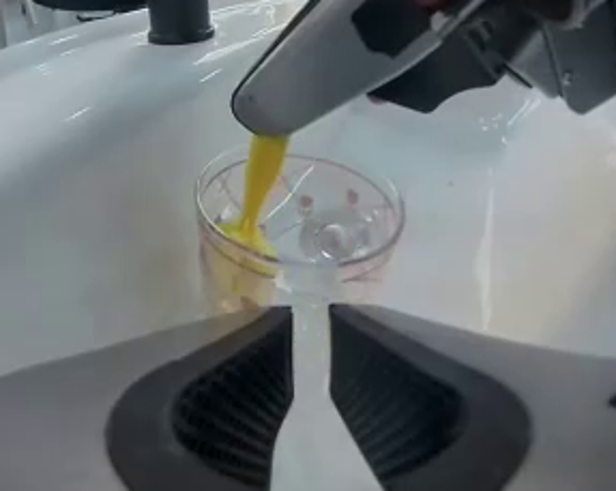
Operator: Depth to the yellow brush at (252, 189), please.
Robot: The scene depth at the yellow brush at (252, 189) is 0.145 meters.
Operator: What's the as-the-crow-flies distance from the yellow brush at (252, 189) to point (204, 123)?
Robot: From the yellow brush at (252, 189) to point (204, 123) it is 0.051 meters.
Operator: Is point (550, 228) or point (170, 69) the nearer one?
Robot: Of point (550, 228) and point (170, 69), the lower depth value goes to point (170, 69).
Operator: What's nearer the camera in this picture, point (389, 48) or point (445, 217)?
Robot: Of point (389, 48) and point (445, 217), the lower depth value goes to point (389, 48).
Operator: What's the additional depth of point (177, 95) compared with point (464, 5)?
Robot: How much farther point (177, 95) is than point (464, 5) from the camera: 0.056 meters.
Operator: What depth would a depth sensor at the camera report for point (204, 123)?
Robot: Point (204, 123) sits 0.158 meters from the camera.
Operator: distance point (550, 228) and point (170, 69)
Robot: Straight-line distance, point (550, 228) to point (170, 69): 0.286 meters.
